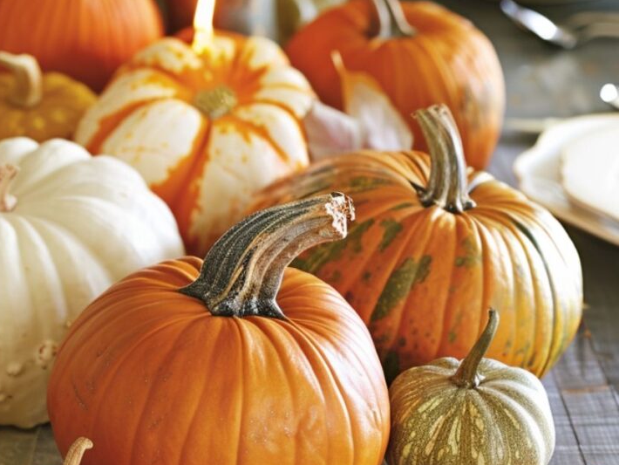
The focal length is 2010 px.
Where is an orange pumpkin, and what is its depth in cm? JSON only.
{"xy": [228, 392], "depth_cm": 118.1}
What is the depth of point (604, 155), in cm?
149.9
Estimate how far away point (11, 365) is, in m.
1.293
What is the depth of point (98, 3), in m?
1.585
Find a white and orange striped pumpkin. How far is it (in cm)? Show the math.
Location: (205, 126)
Edge pixels: (76, 140), (309, 112)
Size in the image = √((309 - 76)² + (140 - 112)²) = 235 px
Physical size ≈ 16.5 cm
Distance from the camera = focal length · physical size / size in the image = 2010 · 16.5 / 235 = 141.1 cm
